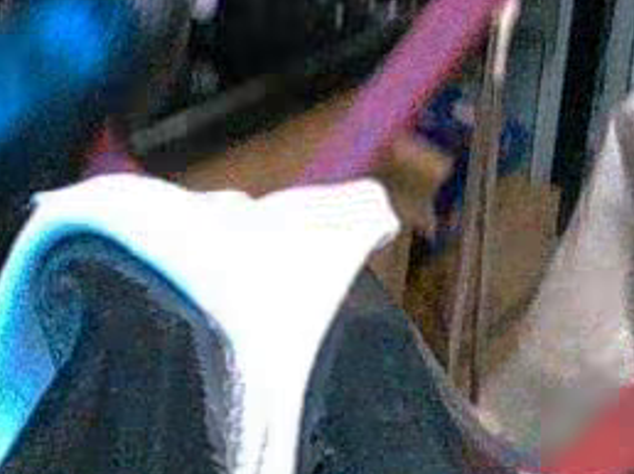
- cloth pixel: (259, 246)
